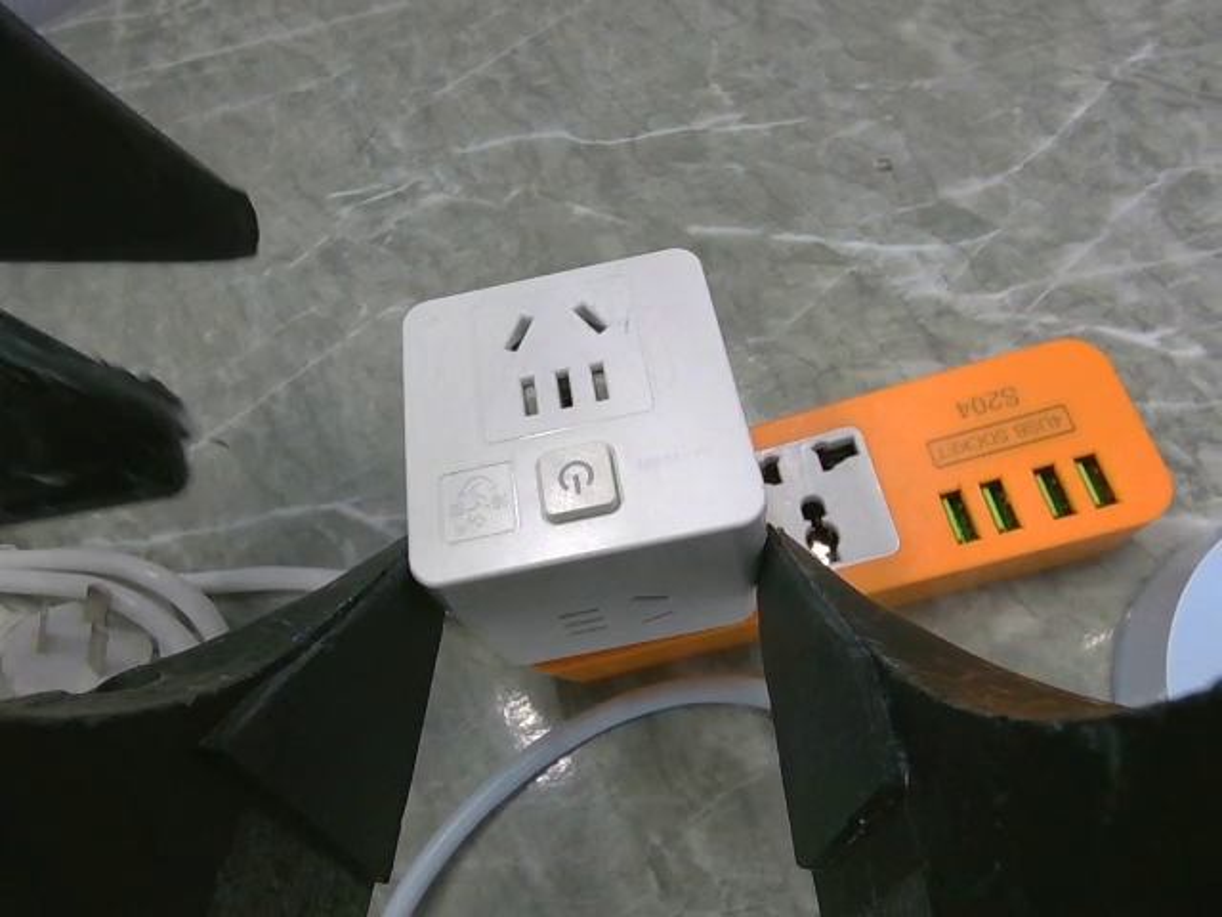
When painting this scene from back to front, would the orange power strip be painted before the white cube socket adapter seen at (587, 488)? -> yes
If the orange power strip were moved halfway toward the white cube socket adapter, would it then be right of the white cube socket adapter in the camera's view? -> yes
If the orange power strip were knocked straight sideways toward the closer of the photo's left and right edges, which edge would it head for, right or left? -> right
